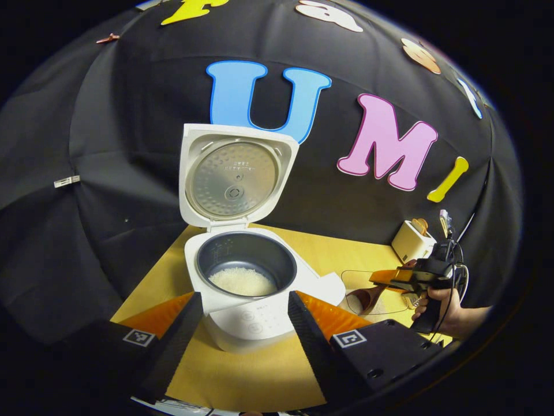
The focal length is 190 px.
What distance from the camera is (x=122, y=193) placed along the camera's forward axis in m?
0.504

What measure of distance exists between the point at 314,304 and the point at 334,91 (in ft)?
1.785

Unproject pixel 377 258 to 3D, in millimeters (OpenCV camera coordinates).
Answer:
(445, 237, 692)

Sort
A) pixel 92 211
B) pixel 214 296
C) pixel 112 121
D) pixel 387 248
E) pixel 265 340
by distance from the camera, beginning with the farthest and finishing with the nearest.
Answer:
pixel 387 248 > pixel 92 211 > pixel 112 121 > pixel 214 296 > pixel 265 340

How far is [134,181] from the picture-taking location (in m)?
0.525

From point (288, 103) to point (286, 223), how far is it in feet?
1.592

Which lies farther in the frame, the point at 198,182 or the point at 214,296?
the point at 198,182

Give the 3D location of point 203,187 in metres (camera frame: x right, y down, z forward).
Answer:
(-0.141, -0.047, 0.339)

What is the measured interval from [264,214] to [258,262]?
0.470 feet

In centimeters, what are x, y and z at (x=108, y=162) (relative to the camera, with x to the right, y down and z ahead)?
(-56.6, -19.0, 42.3)

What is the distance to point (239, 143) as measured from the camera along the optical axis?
0.316 meters

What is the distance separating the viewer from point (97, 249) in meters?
0.441

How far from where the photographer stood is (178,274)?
41.8cm

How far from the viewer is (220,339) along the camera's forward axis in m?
0.203

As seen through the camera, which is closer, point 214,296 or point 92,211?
point 214,296

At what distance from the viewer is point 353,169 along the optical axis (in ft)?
1.819

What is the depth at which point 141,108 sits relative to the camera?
386 mm

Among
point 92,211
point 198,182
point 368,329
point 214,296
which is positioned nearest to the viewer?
point 368,329

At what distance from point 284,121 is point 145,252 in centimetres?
82.0

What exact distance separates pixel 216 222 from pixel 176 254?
8.86 inches

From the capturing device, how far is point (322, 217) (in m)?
0.693

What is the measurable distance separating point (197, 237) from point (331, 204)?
1.544ft

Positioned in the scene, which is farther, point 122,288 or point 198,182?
point 122,288
